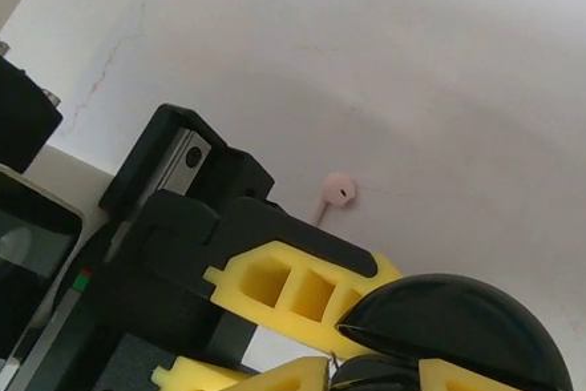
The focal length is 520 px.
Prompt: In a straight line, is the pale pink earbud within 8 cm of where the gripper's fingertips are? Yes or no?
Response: No

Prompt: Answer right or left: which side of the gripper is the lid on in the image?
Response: right

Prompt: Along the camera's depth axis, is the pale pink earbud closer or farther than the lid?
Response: farther

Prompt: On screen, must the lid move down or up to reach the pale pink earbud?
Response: up

